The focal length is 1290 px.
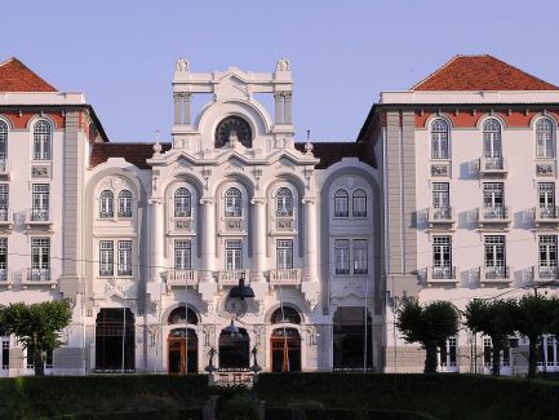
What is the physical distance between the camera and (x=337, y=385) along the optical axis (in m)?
62.1

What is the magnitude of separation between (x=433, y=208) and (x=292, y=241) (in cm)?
852

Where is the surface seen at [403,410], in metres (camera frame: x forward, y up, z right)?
(59.19, -9.18, 5.68)

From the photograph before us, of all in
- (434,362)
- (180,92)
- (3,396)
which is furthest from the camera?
(180,92)

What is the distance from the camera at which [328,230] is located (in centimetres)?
7633

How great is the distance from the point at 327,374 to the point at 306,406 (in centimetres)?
358

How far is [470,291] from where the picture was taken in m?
74.1

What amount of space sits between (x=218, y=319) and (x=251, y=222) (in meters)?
6.10

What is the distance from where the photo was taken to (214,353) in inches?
2916

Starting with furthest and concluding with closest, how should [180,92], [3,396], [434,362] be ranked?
[180,92]
[434,362]
[3,396]

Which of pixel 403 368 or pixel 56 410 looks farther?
pixel 403 368

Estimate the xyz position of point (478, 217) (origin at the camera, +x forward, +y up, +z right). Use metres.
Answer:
(74.31, -0.45, 11.43)

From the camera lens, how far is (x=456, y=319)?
66.4 metres

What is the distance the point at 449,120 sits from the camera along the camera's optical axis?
75.3 metres

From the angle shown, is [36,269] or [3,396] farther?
[36,269]

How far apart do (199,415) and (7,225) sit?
2058cm

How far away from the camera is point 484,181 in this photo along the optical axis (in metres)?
75.0

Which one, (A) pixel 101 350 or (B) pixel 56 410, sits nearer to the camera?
(B) pixel 56 410

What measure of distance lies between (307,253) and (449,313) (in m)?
12.2

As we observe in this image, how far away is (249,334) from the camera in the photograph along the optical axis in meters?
75.0

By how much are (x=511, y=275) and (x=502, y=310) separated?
13.0 metres

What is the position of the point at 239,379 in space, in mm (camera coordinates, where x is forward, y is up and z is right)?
(65659, -8629, -2042)

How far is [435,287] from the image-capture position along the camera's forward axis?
73.9m
